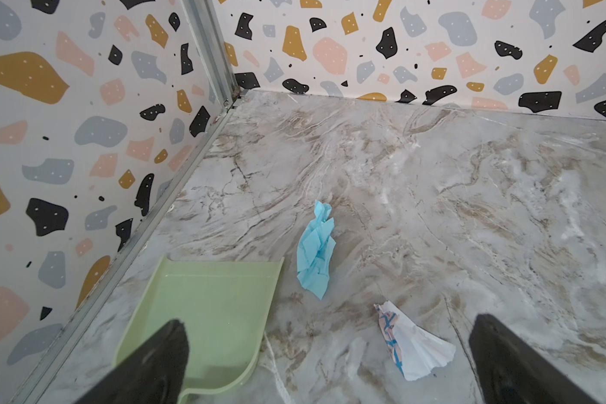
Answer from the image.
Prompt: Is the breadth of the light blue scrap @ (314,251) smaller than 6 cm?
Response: yes

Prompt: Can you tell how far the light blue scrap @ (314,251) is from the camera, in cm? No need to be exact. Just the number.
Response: 30

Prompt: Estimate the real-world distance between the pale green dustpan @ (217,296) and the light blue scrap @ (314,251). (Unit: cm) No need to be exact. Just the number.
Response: 10

